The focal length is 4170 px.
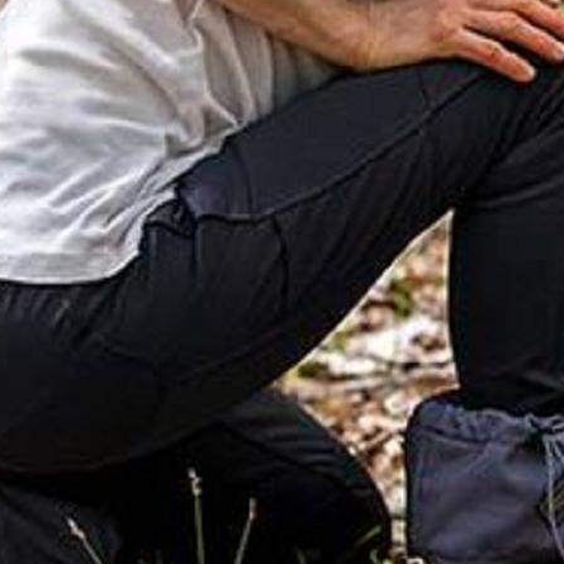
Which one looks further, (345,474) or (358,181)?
(345,474)

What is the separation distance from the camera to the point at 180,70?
188 inches

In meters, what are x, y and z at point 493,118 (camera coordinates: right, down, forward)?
(0.24, -0.19, 4.73)

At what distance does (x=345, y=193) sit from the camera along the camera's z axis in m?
4.64

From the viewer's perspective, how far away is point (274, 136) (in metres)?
4.73

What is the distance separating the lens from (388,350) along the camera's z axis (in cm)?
759

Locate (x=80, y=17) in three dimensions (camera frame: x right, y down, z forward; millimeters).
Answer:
(-232, -305, 4810)

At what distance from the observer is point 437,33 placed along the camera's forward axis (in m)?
4.73

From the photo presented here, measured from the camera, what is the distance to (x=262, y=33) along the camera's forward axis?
15.9ft

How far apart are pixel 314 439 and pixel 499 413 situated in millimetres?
726

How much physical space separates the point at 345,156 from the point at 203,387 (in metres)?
0.32

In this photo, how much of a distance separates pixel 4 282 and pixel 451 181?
529 millimetres

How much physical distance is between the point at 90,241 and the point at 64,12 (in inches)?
13.3

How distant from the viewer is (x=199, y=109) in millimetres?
4814

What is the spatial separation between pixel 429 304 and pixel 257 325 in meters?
3.31

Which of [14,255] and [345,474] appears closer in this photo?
[14,255]

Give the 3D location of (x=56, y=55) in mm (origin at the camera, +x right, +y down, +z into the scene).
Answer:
(-259, -260, 4783)

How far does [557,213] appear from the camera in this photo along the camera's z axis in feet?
15.8

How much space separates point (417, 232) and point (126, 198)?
0.36 m

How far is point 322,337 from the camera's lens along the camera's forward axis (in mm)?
4909
